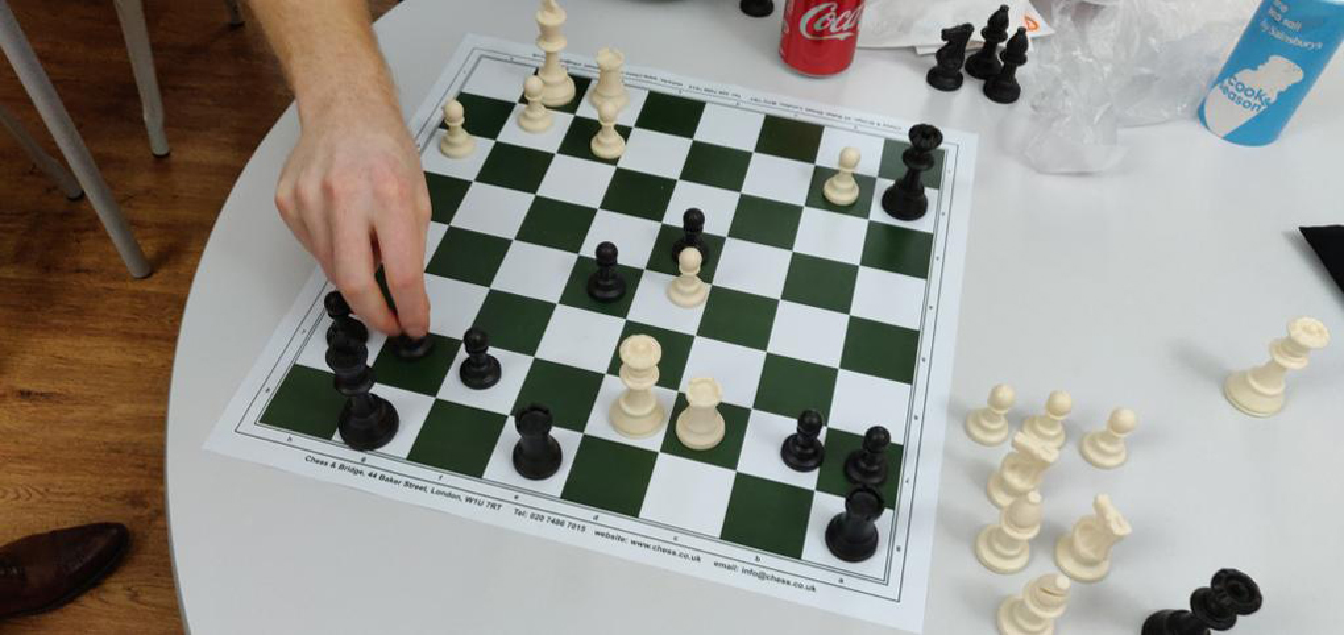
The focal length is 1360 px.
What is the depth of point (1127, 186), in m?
0.982
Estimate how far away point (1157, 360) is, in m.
0.869
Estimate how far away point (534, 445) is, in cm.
76.9
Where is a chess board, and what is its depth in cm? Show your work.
Location: (746, 333)
Edge pixels: (283, 323), (950, 344)
Size in the image = sqrt((950 - 283)^2 + (344 - 323)^2) = 667 px
Real size ≈ 42.0 cm
Distance from the camera = focal length * real size / size in the image = 1360 * 42.0 / 667 = 85.6 cm
